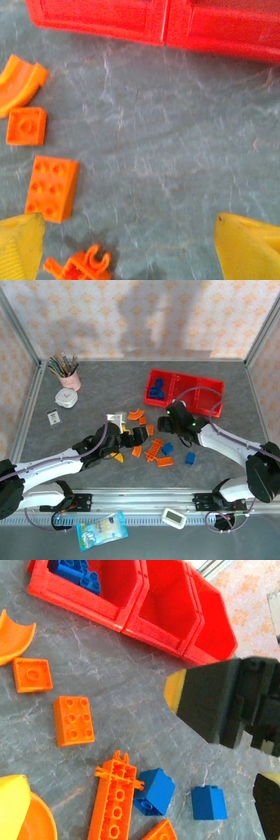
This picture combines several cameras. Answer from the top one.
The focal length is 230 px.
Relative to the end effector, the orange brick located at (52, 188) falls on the left.
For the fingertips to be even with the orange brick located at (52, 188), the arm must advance 7.4 cm.
